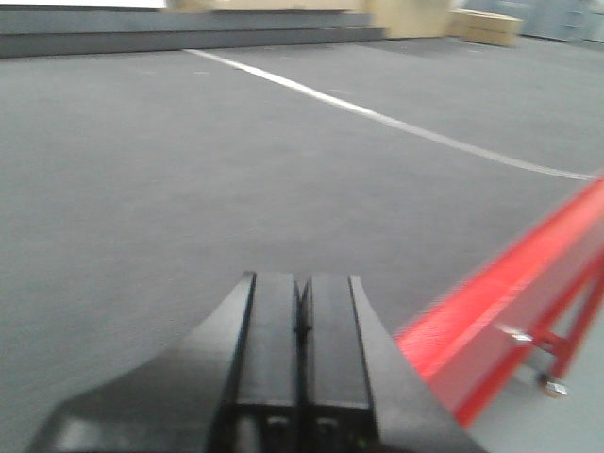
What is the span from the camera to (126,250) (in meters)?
0.341

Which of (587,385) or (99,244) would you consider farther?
(587,385)

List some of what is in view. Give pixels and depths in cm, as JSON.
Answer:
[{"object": "red rail", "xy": [510, 303], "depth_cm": 35.3}, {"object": "grey tabletop", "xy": [189, 170], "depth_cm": 47.5}]

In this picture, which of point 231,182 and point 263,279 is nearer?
point 263,279

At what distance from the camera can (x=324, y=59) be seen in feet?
3.559

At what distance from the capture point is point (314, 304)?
0.357 ft

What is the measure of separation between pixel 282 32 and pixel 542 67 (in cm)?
69.8

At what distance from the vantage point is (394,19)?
1.578 meters

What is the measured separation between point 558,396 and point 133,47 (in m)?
1.342

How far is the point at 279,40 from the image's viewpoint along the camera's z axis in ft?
4.182

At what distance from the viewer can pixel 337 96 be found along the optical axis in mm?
784

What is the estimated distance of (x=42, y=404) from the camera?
0.734 ft

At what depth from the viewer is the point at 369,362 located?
0.090 meters

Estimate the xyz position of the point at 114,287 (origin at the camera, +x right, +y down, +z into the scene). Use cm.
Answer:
(-11.6, 5.4, 30.3)

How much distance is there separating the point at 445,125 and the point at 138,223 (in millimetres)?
495

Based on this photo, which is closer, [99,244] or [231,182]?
[99,244]

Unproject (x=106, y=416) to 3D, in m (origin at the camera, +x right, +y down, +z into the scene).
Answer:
(-0.026, 0.029, 0.065)

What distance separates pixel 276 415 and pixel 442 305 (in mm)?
278
